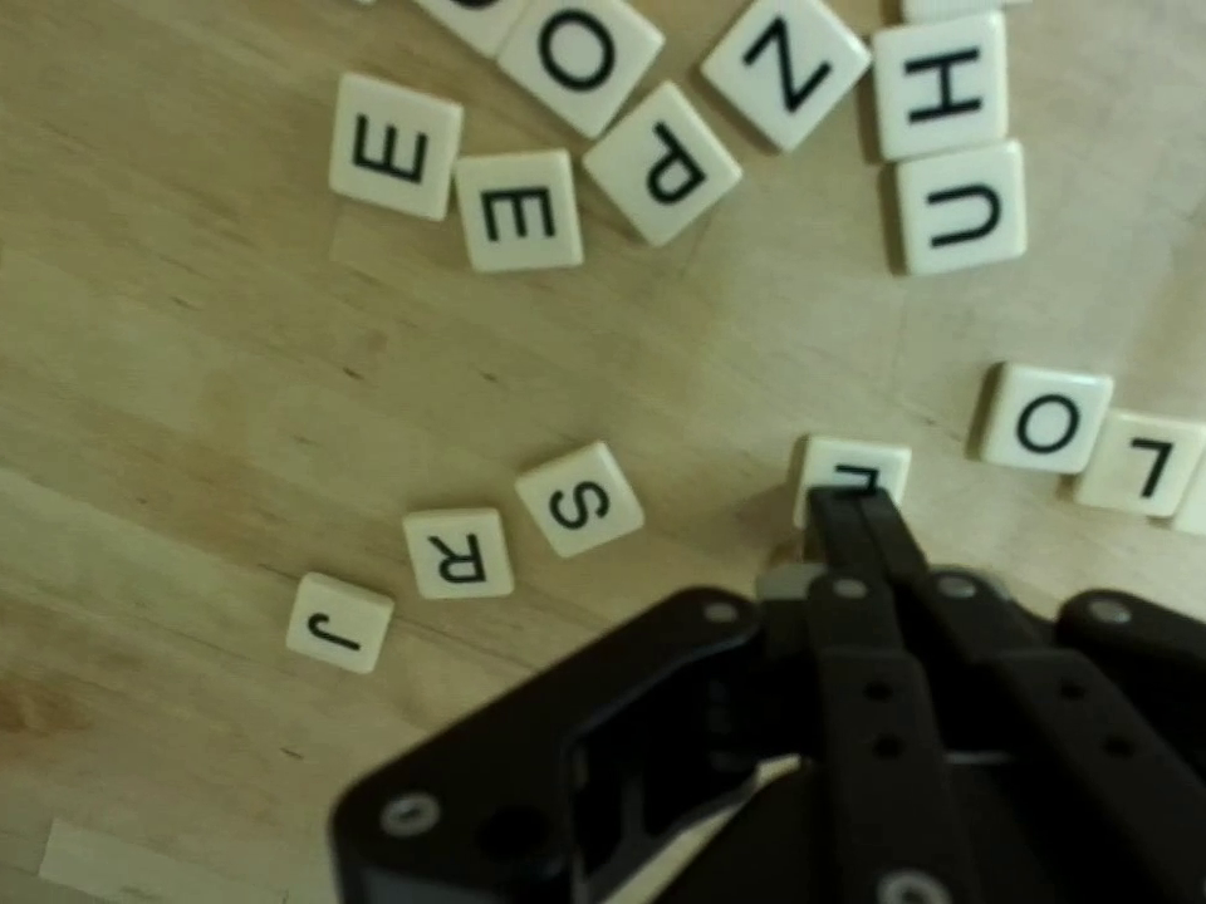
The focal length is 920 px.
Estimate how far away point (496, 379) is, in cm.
16.6
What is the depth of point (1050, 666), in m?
0.102
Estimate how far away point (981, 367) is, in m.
0.161
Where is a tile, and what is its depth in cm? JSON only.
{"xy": [578, 497], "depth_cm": 17.2}
